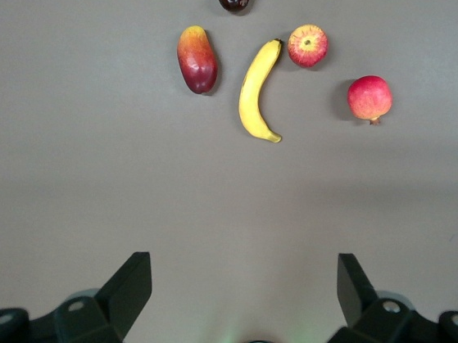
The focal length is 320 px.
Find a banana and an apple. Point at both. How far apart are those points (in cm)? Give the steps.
Banana: at (267, 56), depth ≈ 57.2 cm
Apple: at (307, 46), depth ≈ 54.0 cm
Difference in the image plane ≈ 6.8 cm
Depth difference = 57.2 − 54.0 = 3.2 cm
Distance = √(difference in the image plane² + depth difference²) = √(6.8² + 3.2²) = 7.5 cm
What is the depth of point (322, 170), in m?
0.637
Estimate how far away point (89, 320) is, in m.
0.096
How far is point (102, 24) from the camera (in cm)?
61.8
